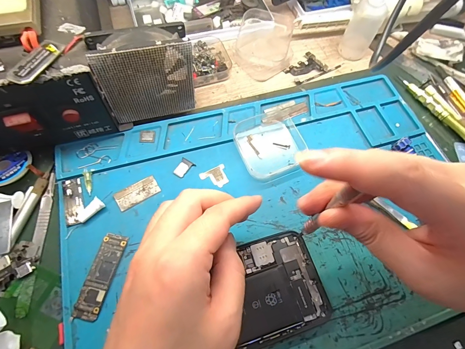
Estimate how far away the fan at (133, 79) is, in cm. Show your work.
Edge pixels: (86, 61), (191, 49)
Actual size ≈ 9.8 cm
Size in pixels = √((191 - 86)² + (61 - 49)²) = 106 px
Focal length ≈ 260 px
Depth = focal length × actual size / size in pixels = 260 × 9.8 / 106 = 24.0 cm
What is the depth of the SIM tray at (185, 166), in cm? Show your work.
Edge pixels: (189, 160), (178, 177)
Actual size ≈ 1.9 cm
Size in pixels = √((189 - 178)² + (177 - 160)²) = 20 px
Depth = focal length × actual size / size in pixels = 260 × 1.9 / 20 = 24.7 cm
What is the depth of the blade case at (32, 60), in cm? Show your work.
Edge pixels: (13, 82), (58, 43)
Actual size ≈ 4.2 cm
Size in pixels = √((58 - 13)² + (82 - 43)²) = 60 px
Depth = focal length × actual size / size in pixels = 260 × 4.2 / 60 = 18.2 cm
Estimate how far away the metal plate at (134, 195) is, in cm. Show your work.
Edge pixels: (116, 203), (157, 182)
Actual size ≈ 4.2 cm
Size in pixels = √((157 - 116)² + (203 - 182)²) = 46 px
Depth = focal length × actual size / size in pixels = 260 × 4.2 / 46 = 23.7 cm
